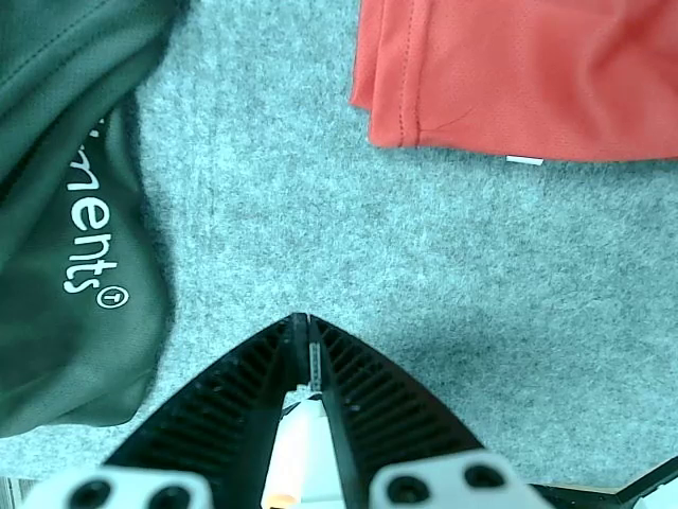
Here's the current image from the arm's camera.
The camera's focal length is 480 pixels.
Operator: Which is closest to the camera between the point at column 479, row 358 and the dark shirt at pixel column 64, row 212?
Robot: the dark shirt at pixel column 64, row 212
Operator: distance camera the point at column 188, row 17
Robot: 175 millimeters
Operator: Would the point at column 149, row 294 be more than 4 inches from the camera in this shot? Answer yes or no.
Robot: yes
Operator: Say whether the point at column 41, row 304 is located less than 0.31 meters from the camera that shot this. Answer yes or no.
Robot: yes
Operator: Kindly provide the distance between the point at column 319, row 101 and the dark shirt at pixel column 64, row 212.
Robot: 101 millimeters
